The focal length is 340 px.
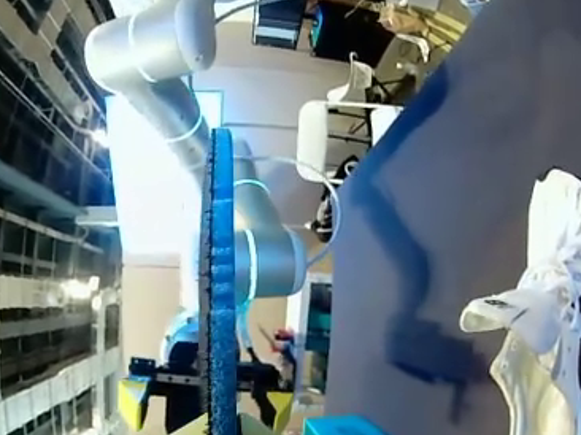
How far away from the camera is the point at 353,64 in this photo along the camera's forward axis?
187.9cm

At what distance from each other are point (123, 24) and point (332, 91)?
6.901 ft

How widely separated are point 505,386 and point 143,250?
2176 millimetres

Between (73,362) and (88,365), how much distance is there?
0.359 metres

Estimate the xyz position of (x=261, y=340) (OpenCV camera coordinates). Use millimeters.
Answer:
(-199, 880, 2292)

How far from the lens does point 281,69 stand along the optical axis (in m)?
2.521

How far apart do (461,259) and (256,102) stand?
2.209 m

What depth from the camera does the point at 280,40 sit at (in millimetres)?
2504

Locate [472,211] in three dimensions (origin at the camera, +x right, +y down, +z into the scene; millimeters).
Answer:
(261, -20, 433)

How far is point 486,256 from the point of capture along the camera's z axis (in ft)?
1.289

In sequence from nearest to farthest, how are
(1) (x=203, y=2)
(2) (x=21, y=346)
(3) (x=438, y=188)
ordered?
(1) (x=203, y=2) < (3) (x=438, y=188) < (2) (x=21, y=346)

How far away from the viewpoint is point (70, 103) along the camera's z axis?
4608 mm

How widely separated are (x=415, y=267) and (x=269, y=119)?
2003 mm

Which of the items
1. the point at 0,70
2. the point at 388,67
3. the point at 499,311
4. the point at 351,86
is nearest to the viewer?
the point at 499,311

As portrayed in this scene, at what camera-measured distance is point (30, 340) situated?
3.609 metres

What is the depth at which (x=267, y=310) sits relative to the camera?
7.671 feet

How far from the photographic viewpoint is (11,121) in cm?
334.0

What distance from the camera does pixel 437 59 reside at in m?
1.709

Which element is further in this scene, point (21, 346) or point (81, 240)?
point (81, 240)

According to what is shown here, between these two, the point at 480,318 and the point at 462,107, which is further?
the point at 462,107

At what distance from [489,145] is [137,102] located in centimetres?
51.2

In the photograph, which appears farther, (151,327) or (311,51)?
(311,51)

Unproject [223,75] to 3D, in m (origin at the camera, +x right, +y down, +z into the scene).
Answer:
(-0.468, -1.126, 2.426)
